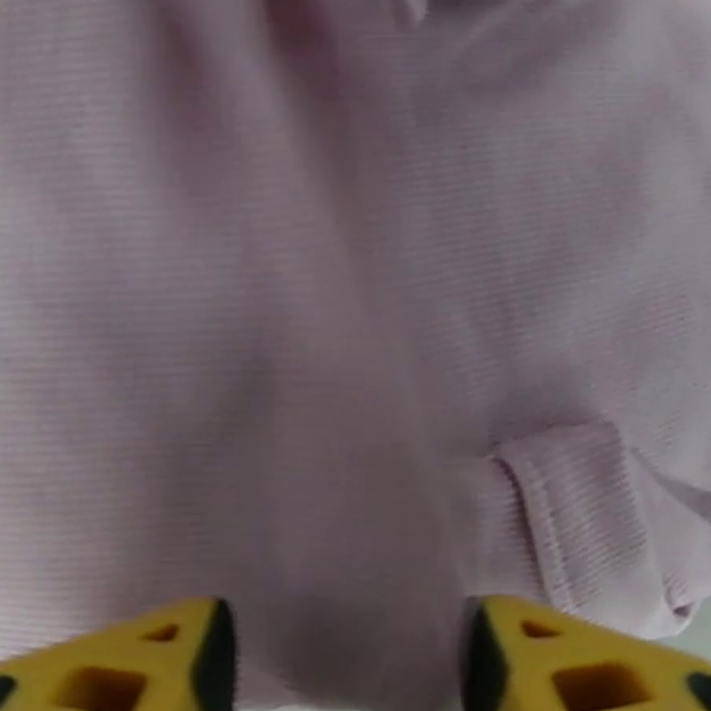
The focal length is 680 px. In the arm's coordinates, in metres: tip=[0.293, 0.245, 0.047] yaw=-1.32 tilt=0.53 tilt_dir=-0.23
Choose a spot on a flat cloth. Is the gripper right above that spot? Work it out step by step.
Flat cloth: pixel (206, 201)
Spot straight below the gripper: (347, 586)
Error right in the image ≈ -0.021 m
Error up in the image ≈ 0.065 m
Image right, in the arm's axes = (cos(yaw), sin(yaw)) = (cos(-1.32), sin(-1.32)) = (0.248, -0.969)
Image up, in the arm's axes = (-sin(yaw), cos(yaw)) = (0.969, 0.248)
Move = error right · image right + error up · image up = -0.021 · (0.248, -0.969) + 0.065 · (0.969, 0.248) = (0.058, 0.036) m
Goal = tip + move = (0.293, 0.245) + (0.058, 0.036) = (0.351, 0.281) m
Length of the move = √(0.058² + 0.036²) = 0.068 m
Lined up (within 0.02 m)? 0.068 ≥ 0.02, so no
